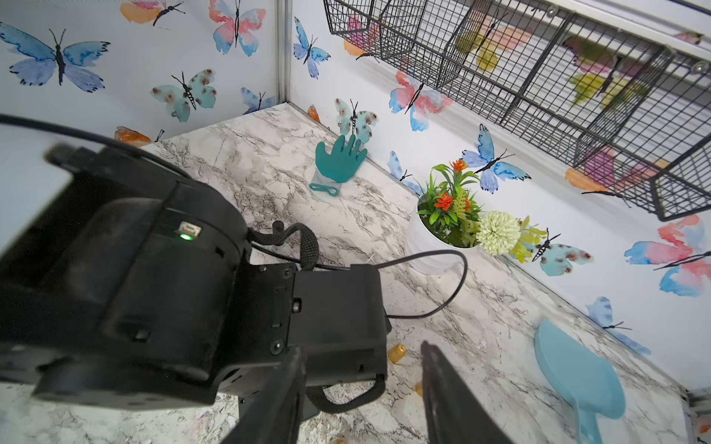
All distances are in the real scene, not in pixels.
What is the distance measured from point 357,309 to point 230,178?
500mm

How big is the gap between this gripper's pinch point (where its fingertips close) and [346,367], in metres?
0.04

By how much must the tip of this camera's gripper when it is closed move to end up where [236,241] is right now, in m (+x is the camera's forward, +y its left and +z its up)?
(0.021, 0.057, 0.041)

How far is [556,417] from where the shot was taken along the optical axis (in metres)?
0.39

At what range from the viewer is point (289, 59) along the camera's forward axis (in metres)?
0.73

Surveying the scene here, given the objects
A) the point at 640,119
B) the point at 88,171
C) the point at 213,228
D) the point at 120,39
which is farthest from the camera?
the point at 120,39

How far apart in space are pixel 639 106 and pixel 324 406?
1.756 feet

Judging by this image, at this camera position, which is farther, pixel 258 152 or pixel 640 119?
pixel 258 152

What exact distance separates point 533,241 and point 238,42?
773 mm

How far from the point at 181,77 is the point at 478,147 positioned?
2.261 feet

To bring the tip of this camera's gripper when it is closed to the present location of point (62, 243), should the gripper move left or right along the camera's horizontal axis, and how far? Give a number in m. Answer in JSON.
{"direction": "left", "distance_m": 0.084}

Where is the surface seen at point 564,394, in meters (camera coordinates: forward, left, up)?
(0.403, -0.336, -0.263)

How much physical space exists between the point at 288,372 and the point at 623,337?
751 millimetres

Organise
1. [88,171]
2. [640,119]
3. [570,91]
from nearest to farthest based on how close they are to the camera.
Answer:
[88,171]
[640,119]
[570,91]

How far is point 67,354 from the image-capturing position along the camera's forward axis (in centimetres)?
6.0

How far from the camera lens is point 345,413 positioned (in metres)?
0.33

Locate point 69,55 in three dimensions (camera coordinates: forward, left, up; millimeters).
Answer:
(434, 504, 269)

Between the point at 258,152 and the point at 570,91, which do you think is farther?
the point at 258,152

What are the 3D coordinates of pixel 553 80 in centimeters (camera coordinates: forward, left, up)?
(39.7, -31.3, 20.9)

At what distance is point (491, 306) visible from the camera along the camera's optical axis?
0.49 m

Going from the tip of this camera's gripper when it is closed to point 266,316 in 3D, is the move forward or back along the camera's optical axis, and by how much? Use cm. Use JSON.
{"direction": "forward", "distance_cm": 2.7}

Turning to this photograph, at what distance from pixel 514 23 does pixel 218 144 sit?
62.1 cm

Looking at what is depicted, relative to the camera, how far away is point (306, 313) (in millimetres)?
126

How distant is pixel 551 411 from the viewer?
0.39 meters

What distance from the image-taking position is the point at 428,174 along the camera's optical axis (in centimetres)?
63.3

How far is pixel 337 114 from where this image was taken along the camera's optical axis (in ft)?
2.36

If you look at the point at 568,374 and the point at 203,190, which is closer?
the point at 203,190
